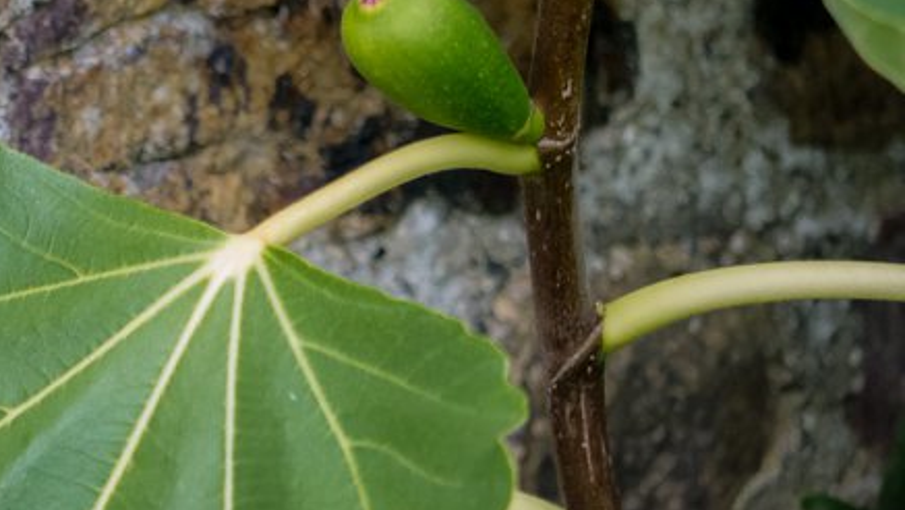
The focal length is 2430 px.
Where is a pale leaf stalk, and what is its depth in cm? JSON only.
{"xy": [394, 177], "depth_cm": 42.1}
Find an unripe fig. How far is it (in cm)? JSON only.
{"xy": [435, 57], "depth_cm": 40.2}
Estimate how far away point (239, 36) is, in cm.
53.4
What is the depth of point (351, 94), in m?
0.551
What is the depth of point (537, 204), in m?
0.435
